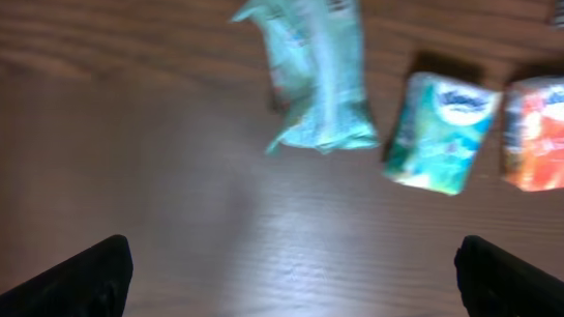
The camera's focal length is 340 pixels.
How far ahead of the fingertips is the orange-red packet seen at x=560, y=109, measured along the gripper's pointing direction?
12.9 cm
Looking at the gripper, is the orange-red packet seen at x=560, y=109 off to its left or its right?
right
